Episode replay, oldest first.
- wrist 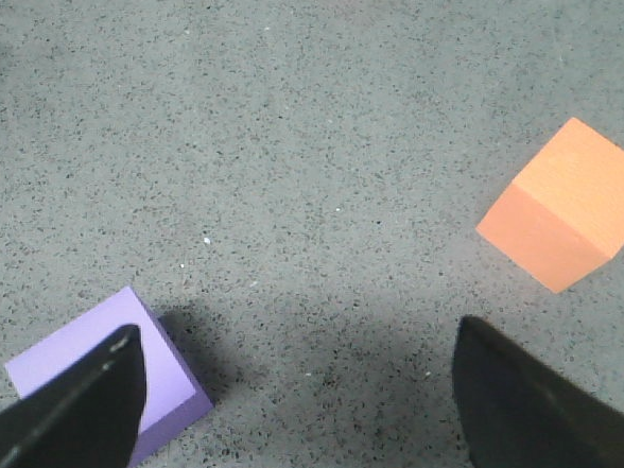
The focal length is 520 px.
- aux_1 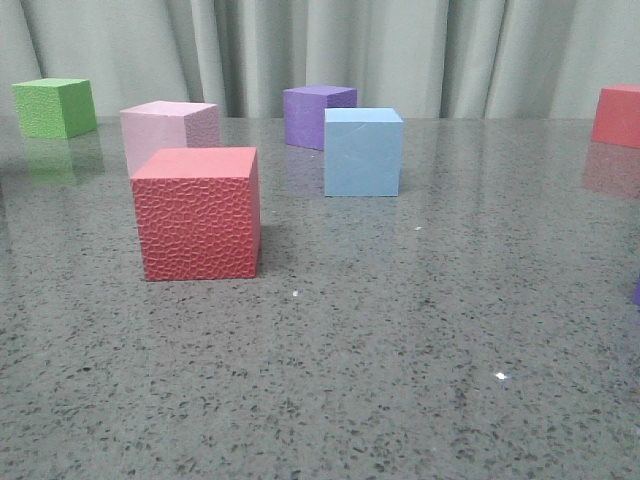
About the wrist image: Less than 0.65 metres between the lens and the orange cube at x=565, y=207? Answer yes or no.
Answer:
Yes
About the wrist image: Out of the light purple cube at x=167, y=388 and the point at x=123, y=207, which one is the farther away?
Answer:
Between the point at x=123, y=207 and the light purple cube at x=167, y=388, the one that lies farther from the camera is the point at x=123, y=207.
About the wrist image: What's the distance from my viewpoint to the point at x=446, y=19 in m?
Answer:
The depth of the point at x=446, y=19 is 0.400 metres.
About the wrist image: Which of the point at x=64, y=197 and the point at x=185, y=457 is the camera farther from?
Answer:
In terms of distance to the camera, between the point at x=64, y=197 and the point at x=185, y=457 the larger belongs to the point at x=64, y=197.
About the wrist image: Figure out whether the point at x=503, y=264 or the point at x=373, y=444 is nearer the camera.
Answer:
When the point at x=373, y=444 and the point at x=503, y=264 are compared by distance to the camera, the closer is the point at x=373, y=444.
